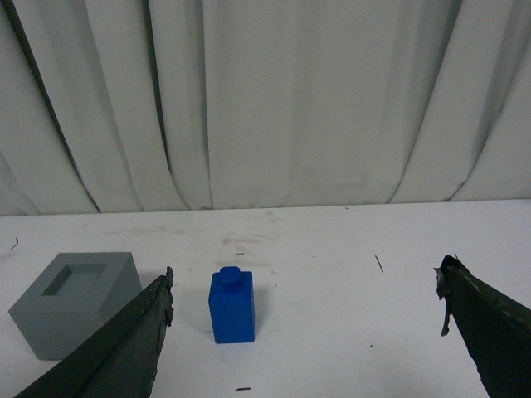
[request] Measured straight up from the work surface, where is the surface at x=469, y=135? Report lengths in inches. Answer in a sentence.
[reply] It's 5.8 inches up.
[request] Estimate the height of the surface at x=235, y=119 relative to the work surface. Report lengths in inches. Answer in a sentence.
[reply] Its height is 7.3 inches.
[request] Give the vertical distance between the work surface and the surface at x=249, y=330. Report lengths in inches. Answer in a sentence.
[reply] It's 0.9 inches up.
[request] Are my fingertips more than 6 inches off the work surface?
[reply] Yes.
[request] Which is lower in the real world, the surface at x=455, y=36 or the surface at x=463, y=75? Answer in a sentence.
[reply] It's the surface at x=463, y=75.
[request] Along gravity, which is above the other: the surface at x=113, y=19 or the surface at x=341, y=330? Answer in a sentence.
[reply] The surface at x=113, y=19 is higher.
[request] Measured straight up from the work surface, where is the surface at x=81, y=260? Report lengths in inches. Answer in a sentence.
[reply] It's 3.4 inches up.
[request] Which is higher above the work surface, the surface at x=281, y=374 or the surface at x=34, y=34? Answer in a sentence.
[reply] The surface at x=34, y=34 is higher.
